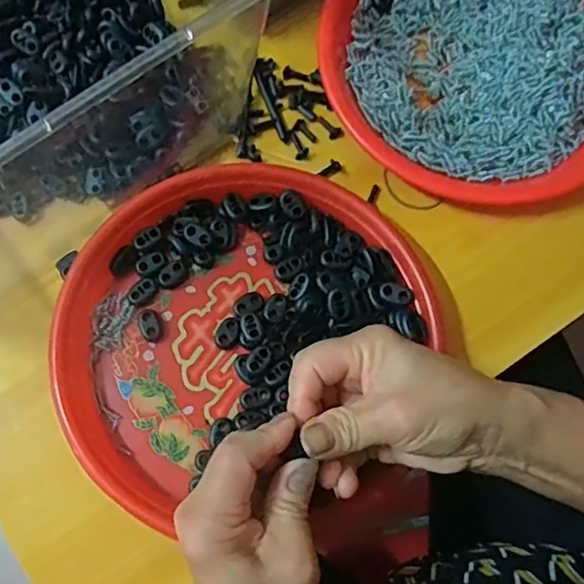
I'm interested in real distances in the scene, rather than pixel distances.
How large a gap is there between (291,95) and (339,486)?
0.28 meters

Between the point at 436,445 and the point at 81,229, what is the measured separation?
0.27 meters

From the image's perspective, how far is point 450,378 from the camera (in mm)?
284

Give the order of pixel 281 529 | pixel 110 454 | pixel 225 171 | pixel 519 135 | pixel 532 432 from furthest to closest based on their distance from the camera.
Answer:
pixel 519 135
pixel 225 171
pixel 110 454
pixel 532 432
pixel 281 529

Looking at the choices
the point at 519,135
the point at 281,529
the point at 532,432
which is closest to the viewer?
the point at 281,529

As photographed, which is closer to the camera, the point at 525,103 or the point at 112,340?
the point at 112,340

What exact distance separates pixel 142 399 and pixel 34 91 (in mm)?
222

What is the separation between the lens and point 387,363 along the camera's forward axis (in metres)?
0.29

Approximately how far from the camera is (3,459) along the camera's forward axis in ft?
1.14

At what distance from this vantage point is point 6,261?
38.5 cm

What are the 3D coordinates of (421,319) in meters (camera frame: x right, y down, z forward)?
(0.080, 0.019, 0.372)

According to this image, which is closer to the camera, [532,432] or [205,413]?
[532,432]

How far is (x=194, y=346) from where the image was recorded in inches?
14.81

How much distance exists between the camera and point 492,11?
454mm

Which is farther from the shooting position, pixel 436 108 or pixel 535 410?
pixel 436 108

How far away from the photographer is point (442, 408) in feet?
0.88

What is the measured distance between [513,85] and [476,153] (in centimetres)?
5.4

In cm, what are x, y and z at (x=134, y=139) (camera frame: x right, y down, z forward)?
(-10.6, -10.0, 39.1)

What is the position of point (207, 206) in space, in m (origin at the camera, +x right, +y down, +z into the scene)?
(-0.058, -0.056, 0.397)

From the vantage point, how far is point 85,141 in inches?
15.57

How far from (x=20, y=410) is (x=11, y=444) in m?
0.02

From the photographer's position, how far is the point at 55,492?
349 mm

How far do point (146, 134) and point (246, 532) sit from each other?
0.874 ft
